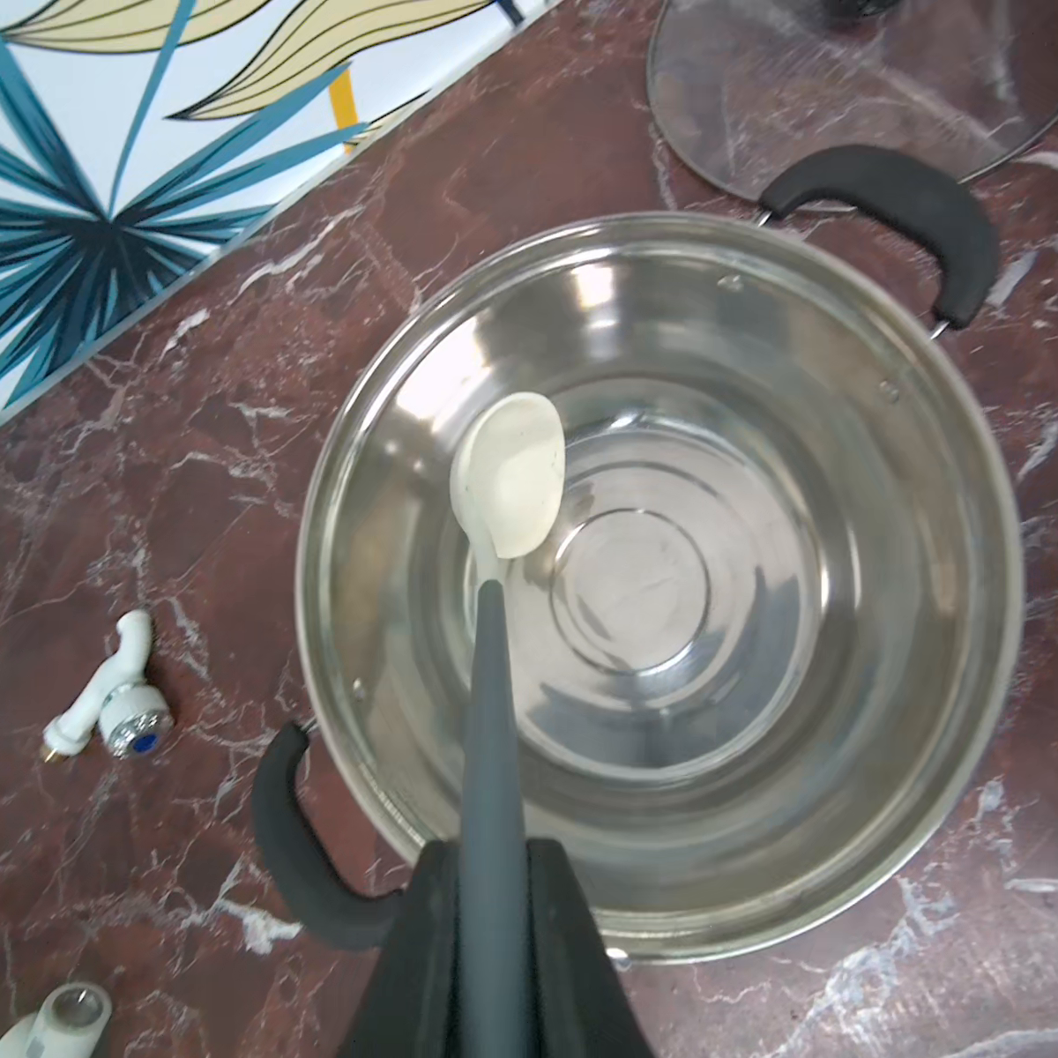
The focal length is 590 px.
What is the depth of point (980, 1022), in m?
0.247
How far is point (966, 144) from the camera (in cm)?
32.5
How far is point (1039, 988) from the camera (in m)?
0.244
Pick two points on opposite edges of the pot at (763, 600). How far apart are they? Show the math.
Real size ≈ 25.8 cm
Edge pixels: (331, 432), (995, 720)
Size in pixels = √((995 − 331)² + (720 − 432)²) = 724 px
